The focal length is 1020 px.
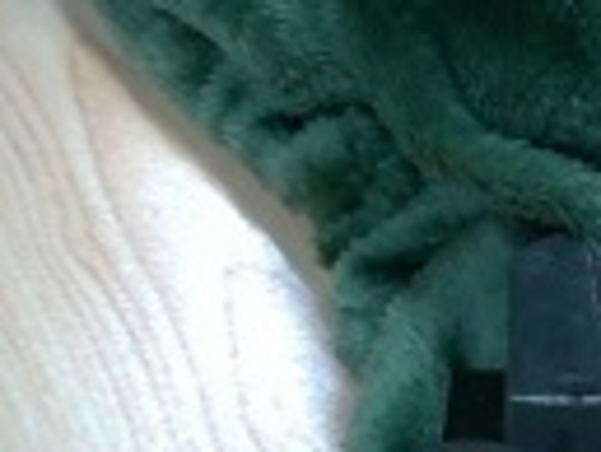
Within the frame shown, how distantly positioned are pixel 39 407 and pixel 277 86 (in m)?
0.060

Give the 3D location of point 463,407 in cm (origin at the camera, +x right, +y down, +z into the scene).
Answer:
(1.3, 1.5, 8.2)

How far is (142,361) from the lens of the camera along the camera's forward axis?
0.162 m

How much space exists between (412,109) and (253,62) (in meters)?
0.057

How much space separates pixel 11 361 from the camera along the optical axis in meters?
0.163

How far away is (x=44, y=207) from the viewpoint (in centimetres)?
17.8

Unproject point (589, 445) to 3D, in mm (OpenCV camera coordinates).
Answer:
(21, 16, 70)

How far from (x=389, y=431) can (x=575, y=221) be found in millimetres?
28

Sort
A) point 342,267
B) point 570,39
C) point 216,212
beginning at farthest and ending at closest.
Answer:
point 216,212 → point 342,267 → point 570,39

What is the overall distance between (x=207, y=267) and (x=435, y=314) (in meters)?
0.069

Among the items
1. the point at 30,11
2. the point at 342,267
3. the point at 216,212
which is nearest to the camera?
the point at 342,267

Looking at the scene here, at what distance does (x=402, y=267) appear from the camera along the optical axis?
14.1cm

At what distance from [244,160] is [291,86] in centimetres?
1.8

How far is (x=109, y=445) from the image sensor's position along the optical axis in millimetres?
154

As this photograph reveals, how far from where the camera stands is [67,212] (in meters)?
0.177

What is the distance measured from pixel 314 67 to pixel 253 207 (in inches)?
1.07

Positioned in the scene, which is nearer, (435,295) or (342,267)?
(435,295)

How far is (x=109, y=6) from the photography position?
0.188 m

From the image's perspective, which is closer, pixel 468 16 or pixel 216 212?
pixel 468 16

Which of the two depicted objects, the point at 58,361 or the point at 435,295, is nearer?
the point at 435,295

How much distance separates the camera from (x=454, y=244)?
117 millimetres

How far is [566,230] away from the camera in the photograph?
9.7cm

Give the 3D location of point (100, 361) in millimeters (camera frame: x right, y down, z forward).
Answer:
(-29, 20, 162)
